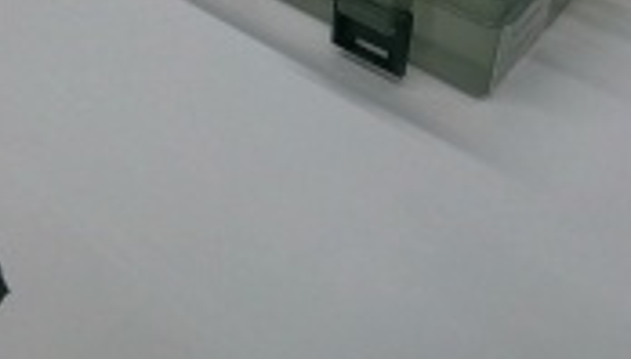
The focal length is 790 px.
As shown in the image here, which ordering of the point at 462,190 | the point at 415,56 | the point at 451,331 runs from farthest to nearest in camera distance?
the point at 415,56
the point at 462,190
the point at 451,331

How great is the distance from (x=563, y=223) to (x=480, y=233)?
0.023 m

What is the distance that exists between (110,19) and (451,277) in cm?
15.0

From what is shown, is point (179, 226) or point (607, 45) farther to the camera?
point (607, 45)

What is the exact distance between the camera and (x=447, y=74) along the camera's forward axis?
0.245 metres

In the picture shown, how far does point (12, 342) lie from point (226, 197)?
0.216 feet

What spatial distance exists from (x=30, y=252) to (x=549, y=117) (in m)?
0.154

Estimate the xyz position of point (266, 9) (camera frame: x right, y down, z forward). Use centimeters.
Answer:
(-1.7, -6.1, 27.5)

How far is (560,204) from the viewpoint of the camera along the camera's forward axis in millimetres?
220

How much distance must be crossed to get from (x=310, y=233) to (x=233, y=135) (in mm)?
43

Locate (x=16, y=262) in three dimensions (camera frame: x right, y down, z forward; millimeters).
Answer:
(-79, 22, 210)

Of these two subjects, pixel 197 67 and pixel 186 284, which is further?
pixel 197 67

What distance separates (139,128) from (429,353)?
4.27 inches

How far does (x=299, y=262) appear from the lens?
21.0 cm

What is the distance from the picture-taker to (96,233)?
215 mm

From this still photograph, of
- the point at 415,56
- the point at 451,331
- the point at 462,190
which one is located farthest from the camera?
the point at 415,56

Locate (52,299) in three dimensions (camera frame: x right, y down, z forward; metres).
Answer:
(-0.067, 0.030, 0.204)

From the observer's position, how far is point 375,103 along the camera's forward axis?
0.246 m

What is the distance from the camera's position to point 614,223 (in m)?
0.216

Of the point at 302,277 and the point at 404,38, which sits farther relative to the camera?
the point at 404,38

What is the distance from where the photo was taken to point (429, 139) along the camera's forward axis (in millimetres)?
236

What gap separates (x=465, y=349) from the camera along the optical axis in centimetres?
19.4

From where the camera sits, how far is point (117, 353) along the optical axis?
19.4cm
